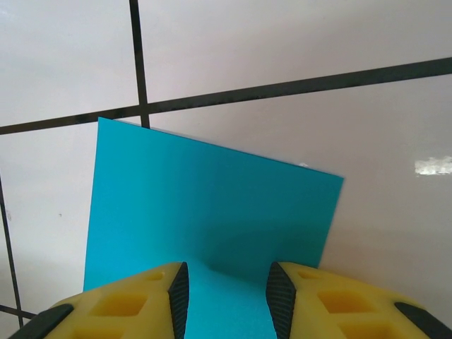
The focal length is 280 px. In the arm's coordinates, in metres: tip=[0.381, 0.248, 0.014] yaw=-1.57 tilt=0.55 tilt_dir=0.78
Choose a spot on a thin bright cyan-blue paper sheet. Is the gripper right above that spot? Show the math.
Thin bright cyan-blue paper sheet: at (224, 211)
Spot straight below the gripper: (236, 270)
Gap right in the image ~ -0.004 m
Gap up in the image ~ 0.020 m
Image right, in the arm's axes = (cos(yaw), sin(yaw)) = (cos(-1.57), sin(-1.57)) = (0.001, -1.000)
Image up, in the arm's axes = (-sin(yaw), cos(yaw)) = (1.000, 0.001)
Move = gap right * image right + gap up * image up = -0.004 * (0.001, -1.000) + 0.020 * (1.000, 0.001) = (0.020, 0.004) m
Target = tip + move = (0.381, 0.248) + (0.020, 0.004) = (0.401, 0.252) m
Length of the move = sqrt(0.020**2 + 0.004**2) = 0.02040 m
Lined up (within 0.02 m)? 0.02040 >= 0.02, so no
